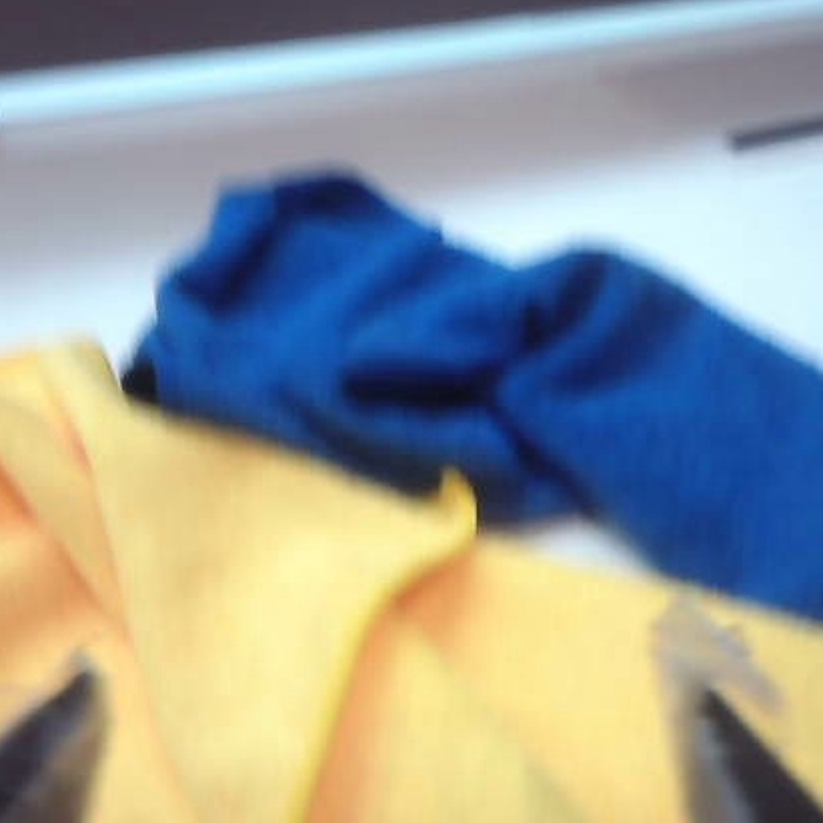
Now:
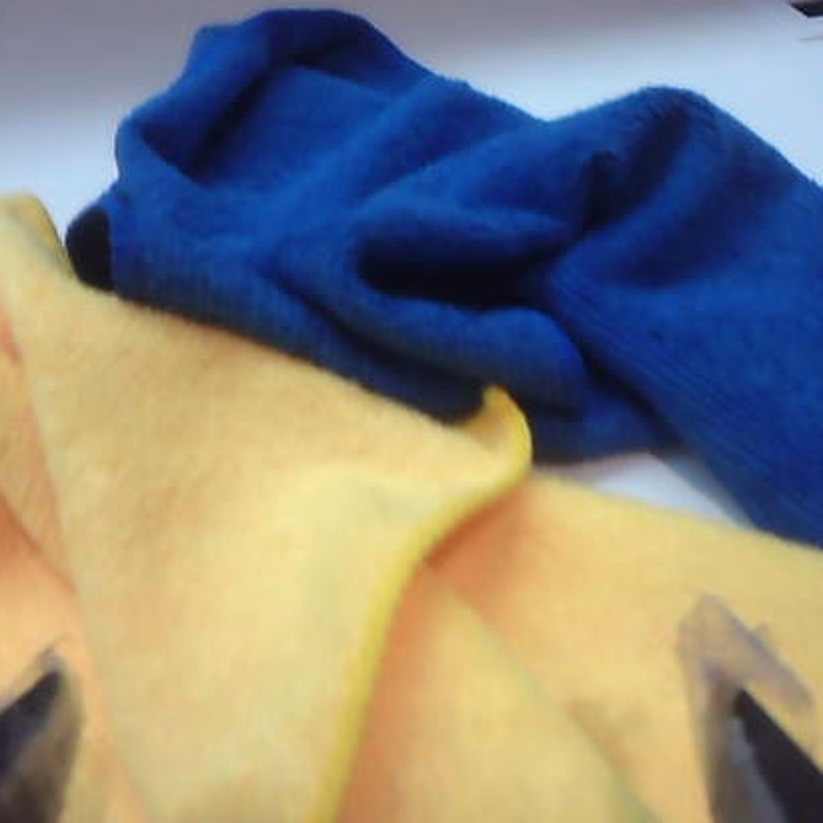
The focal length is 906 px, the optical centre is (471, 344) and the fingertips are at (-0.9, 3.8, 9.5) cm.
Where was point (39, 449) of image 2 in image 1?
[102, 529]
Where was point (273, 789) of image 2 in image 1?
[271, 766]
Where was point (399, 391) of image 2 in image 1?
[374, 481]
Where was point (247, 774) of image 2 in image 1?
[253, 756]
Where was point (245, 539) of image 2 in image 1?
[254, 591]
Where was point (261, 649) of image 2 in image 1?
[264, 670]
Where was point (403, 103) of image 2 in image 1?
[386, 251]
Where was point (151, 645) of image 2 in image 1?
[185, 669]
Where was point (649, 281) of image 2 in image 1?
[574, 391]
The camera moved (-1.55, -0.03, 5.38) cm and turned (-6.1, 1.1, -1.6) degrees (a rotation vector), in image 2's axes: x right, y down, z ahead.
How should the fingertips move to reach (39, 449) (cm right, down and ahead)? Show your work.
Same point in image 1: (102, 529)
Lens distortion: small
With the camera's turn undone = (102, 529) rotated by (6.1, -1.1, 1.6) degrees = (84, 421)
Disparity in x = 84 − 39 = 45 px
Pixels from centre = 84 − 471 = -387 px
Depth = (focal length × move right − pixels from centre × move ahead) / disparity = (906 × (-1.55) − (-387) × 5.38) / 45 = (-1404.3 − (-2082.06)) / 45 = 677.76 / 45 = 15.1 cm
Right of the camera = (x − centre x) × depth / focal length = (39 − 471) × 15.1 / 906 = -7.2 cm
Down from the camera = (y − centre y) × depth / focal length = (449 − 344) × 15.1 / 906 = 1.8 cm
Offset = (right, down, depth) − fingertips = (-7.2, 1.8, 15.1) − (-0.9, 3.8, 9.5) = (-6.3, -2.0, 5.6) cm
Between the fingers? no
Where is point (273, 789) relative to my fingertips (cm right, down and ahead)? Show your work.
Same point in image 1: (271, 766)
Lens distortion: small
With the camera's turn undone = (271, 766) rotated by (6.1, -1.1, 1.6) degrees = (251, 650)
Disparity in y = 650 − 789 = -139 px
Pixels from centre = 650 − 344 = 306 px
Depth = (focal length × move down − pixels from centre × move ahead) / disparity = (906 × (-0.03) − 306 × 5.38) / (-139) = (-27.18 − 1646.28) / (-139) = -1673.46 / (-139) = 12.0 cm
Right of the camera = (x − centre x) × depth / focal length = (273 − 471) × 12.0 / 906 = -2.6 cm
Down from the camera = (y − centre y) × depth / focal length = (789 − 344) × 12.0 / 906 = 5.9 cm
Offset = (right, down, depth) − fingertips = (-2.6, 5.9, 12.0) − (-0.9, 3.8, 9.5) = (-1.7, 2.1, 2.5) cm
Between the fingers? no
